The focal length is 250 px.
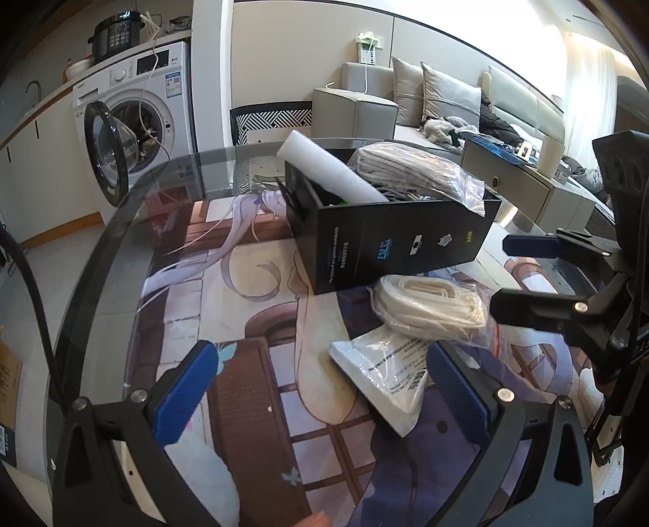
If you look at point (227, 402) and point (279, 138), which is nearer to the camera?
point (227, 402)

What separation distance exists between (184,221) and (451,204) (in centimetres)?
27.3

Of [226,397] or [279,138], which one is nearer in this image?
[226,397]

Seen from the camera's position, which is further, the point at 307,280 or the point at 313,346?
the point at 307,280

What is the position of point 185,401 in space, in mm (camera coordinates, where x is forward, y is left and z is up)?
(71, 50, -48)

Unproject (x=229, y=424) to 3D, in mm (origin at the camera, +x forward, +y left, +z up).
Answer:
(114, 53, -88)

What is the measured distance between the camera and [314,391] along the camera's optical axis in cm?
13.5

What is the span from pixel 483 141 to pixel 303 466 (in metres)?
0.993

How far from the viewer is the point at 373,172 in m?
0.195

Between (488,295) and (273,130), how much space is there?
161.2cm

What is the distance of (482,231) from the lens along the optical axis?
0.656ft

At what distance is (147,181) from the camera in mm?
357

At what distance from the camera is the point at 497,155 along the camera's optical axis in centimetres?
60.8

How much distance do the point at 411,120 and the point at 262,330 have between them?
1563 mm

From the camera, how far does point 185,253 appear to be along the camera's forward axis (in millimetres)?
215

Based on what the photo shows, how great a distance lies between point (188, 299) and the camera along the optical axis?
0.177 meters

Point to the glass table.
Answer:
(122, 227)

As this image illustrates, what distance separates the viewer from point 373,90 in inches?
49.08
